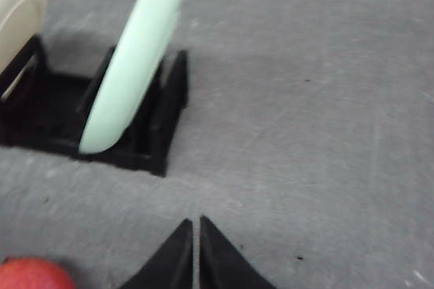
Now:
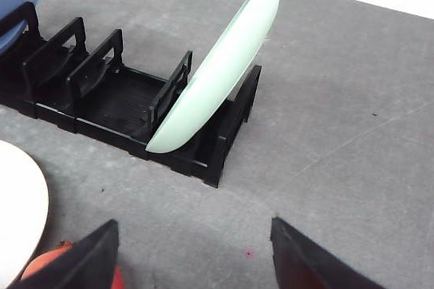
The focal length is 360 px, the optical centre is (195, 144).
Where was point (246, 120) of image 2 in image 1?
[185, 106]
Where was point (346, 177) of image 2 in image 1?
[287, 144]
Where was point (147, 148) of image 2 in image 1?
[80, 150]
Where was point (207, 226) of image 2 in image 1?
[158, 216]
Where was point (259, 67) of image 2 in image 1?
[184, 52]
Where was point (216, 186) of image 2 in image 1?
[163, 175]
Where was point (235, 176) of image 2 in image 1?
[181, 162]
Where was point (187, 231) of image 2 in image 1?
[139, 225]
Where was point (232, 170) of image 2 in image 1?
[177, 157]
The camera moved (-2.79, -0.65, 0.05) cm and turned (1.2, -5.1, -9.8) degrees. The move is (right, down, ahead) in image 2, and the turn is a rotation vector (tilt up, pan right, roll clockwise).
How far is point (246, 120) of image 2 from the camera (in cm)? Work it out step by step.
In image 1: (185, 106)
Lens distortion: small
Corrected for the turn = (185, 106) rotated by (-1.2, 5.1, 9.8) degrees = (223, 115)
Disparity in x = 223 - 246 = -23 px
Pixels from centre = 223 - 195 = 28 px
Depth = (focal length * move right - pixels from centre * move ahead) / disparity = (360 * (-2.79) - 28 * 0.05) / (-23) = (-1004.4 - 1.4) / (-23) = -1005.8 / (-23) = 43.7 cm
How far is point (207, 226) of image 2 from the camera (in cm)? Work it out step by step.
In image 1: (158, 216)
Lens distortion: small
Corrected for the turn = (158, 216) rotated by (-1.2, 5.1, 9.8) degrees = (178, 219)
Disparity in x = 178 - 207 = -29 px
Pixels from centre = 178 - 195 = -17 px
Depth = (focal length * move right - pixels from centre * move ahead) / disparity = (360 * (-2.79) - (-17) * 0.05) / (-29) = (-1004.4 - (-0.85)) / (-29) = -1003.55 / (-29) = 34.6 cm
